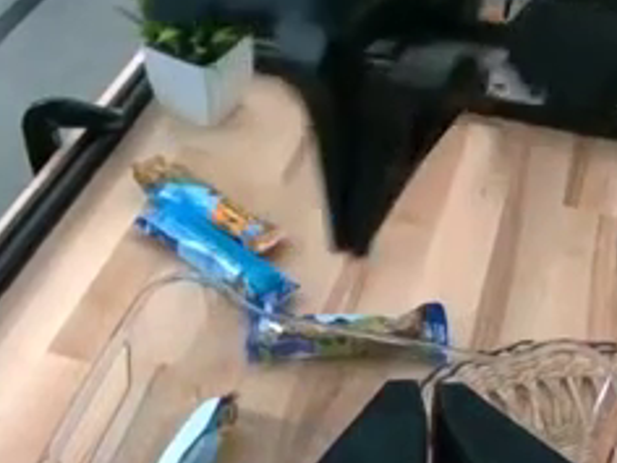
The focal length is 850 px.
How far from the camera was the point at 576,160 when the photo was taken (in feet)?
2.244

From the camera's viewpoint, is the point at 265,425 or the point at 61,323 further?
the point at 61,323

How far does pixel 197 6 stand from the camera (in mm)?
318

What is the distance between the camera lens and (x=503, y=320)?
1.861ft

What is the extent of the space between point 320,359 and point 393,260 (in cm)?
10.3

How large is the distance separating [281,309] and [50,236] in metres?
0.185

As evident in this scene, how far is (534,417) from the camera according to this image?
20.03 inches

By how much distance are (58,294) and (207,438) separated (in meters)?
0.177

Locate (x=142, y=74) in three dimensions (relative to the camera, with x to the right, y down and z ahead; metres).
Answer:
(-0.142, -0.134, 0.743)

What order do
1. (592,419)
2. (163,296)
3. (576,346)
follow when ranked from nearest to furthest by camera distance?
(592,419)
(576,346)
(163,296)

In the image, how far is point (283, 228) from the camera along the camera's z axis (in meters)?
0.631

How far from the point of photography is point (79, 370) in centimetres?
54.3

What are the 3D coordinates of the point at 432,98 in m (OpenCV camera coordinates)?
(0.043, -0.046, 0.294)

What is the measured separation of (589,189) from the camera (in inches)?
25.99

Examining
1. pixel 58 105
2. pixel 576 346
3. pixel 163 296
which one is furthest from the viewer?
pixel 58 105

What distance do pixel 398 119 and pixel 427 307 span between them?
10.69 inches

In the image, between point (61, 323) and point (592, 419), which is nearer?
point (592, 419)

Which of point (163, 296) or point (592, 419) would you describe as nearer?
point (592, 419)

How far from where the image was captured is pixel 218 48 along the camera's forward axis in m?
0.666

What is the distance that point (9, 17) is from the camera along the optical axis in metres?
2.410

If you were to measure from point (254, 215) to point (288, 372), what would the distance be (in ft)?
0.443

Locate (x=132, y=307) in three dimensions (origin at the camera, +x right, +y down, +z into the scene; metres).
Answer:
(-0.119, 0.052, 0.579)

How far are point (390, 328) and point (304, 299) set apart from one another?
72mm
